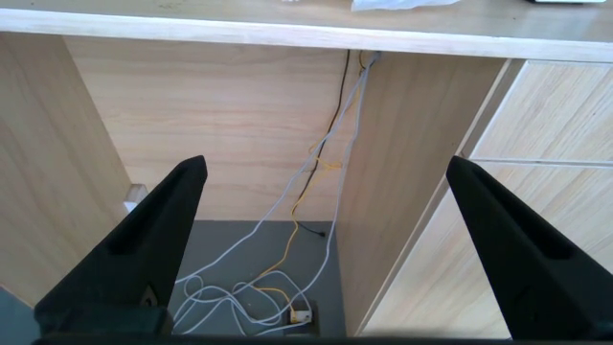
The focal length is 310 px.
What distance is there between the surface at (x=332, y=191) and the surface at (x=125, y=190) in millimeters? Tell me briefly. I get 692 millimetres.
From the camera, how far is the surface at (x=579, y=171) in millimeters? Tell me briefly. Depth: 401 millimetres.
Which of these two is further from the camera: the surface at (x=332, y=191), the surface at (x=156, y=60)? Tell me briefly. That would be the surface at (x=332, y=191).
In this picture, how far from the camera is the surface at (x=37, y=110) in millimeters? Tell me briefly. It's roughly 696 millimetres from the lens.
